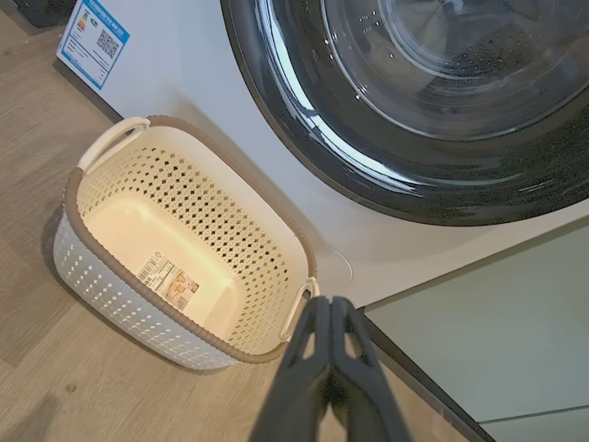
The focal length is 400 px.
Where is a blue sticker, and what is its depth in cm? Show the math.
Position in the image: (98, 37)
Endpoints: (70, 28), (120, 55)
Size in pixels = sqrt((120 - 70)^2 + (55 - 28)^2) = 57 px
True size: about 7.8 cm
Depth = focal length * true size / size in pixels = 400 * 7.8 / 57 = 54.7 cm
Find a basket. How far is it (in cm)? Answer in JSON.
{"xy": [181, 256], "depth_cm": 60.3}
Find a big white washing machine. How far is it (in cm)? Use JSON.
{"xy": [457, 103], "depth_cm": 44.9}
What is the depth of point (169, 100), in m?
0.555
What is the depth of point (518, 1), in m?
0.381
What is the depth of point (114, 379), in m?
0.474
